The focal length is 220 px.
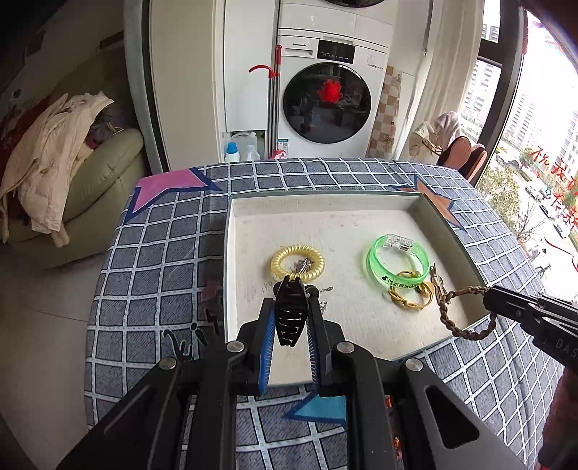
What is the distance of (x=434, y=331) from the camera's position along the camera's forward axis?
193 mm

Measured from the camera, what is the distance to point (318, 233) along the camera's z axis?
0.271 meters

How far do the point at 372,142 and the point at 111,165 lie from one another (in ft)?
4.679

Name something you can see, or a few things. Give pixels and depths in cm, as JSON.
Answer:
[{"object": "shallow white tray", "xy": [289, 203], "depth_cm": 28.0}]

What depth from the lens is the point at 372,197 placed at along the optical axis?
29.6 cm

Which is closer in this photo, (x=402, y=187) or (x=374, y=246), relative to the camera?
(x=374, y=246)

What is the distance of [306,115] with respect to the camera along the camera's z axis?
3.473 feet

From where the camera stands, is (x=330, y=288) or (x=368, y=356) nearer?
(x=368, y=356)

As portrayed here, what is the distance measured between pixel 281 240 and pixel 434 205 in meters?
0.235

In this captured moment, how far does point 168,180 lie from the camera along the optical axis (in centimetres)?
33.6

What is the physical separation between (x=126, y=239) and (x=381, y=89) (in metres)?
1.354

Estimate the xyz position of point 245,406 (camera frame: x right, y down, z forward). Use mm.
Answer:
(-38, 130, 146)

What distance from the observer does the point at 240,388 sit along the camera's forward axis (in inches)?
2.43

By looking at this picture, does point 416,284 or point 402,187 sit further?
point 402,187

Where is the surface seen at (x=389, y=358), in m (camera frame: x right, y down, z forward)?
(0.092, 0.104, 0.176)

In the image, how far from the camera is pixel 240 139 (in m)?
1.161

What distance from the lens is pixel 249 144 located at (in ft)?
3.851

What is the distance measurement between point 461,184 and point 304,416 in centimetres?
58.3
